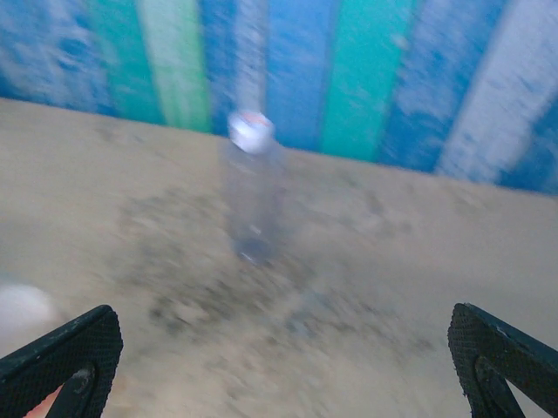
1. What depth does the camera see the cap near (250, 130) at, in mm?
281mm
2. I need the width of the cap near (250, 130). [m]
0.037m
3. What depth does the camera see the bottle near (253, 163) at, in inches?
11.6in
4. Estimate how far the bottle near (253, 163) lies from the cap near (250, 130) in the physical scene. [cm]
2.9cm
